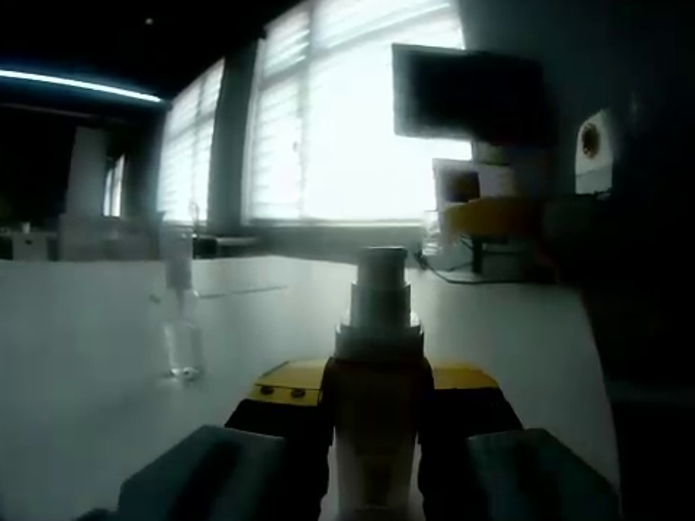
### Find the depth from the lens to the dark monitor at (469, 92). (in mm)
884mm from the camera.

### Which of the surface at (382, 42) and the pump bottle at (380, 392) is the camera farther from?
The surface at (382, 42) is the farther one.

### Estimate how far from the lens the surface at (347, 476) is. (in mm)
The camera is 98mm from the surface at (347, 476).

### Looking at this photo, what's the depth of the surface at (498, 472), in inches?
It's 1.9in away.

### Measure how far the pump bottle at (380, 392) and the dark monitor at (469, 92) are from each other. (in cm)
Roughly 107.8cm in a straight line.

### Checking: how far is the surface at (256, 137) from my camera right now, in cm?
221.7cm, roughly.

